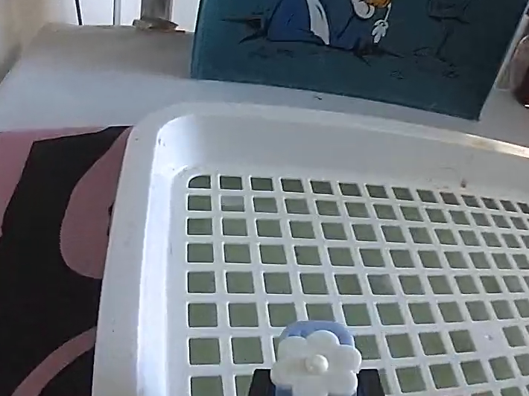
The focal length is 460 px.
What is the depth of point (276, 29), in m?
0.307
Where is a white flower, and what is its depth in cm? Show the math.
Position in the image: (314, 365)
Opposite edges: (275, 363), (356, 373)
Span in pixels = √((356 − 275)² + (373 − 363)²) = 82 px
Real span ≈ 1.9 cm
Depth = focal length × real span / span in pixels = 460 × 1.9 / 82 = 10.7 cm
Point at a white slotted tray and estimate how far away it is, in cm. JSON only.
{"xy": [484, 272], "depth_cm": 22.8}
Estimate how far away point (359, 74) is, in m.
0.345
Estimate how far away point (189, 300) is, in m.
0.174
